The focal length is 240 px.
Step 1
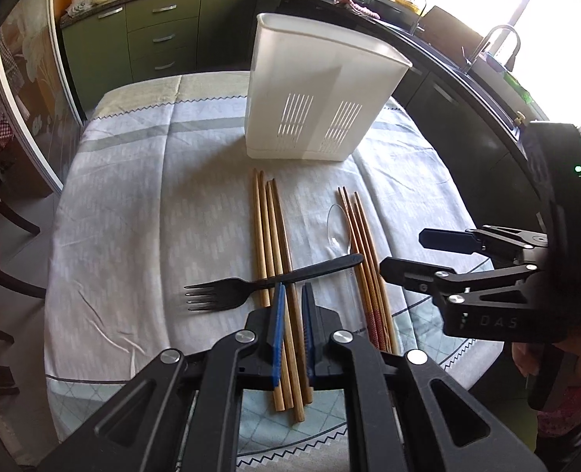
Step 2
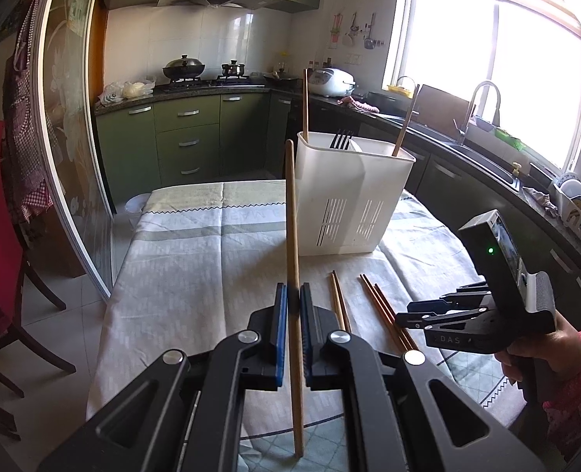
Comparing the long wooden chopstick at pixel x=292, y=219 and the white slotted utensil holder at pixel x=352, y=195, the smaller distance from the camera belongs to the long wooden chopstick.
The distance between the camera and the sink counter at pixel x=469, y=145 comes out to 1022 mm.
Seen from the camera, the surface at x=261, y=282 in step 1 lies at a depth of 205 mm.
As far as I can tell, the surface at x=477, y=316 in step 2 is 154 mm from the camera.
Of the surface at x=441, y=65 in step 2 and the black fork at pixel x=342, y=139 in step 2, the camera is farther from the surface at x=441, y=65 in step 2.
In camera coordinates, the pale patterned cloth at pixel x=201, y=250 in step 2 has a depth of 315 mm.
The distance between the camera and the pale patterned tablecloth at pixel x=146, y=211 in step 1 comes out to 208 mm.
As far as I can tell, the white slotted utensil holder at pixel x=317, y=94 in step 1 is 190 mm from the camera.
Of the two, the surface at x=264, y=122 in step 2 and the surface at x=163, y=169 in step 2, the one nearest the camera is the surface at x=163, y=169 in step 2.
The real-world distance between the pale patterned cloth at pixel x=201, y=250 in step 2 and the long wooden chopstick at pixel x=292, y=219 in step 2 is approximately 212 mm.
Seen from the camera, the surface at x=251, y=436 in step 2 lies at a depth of 149 mm.
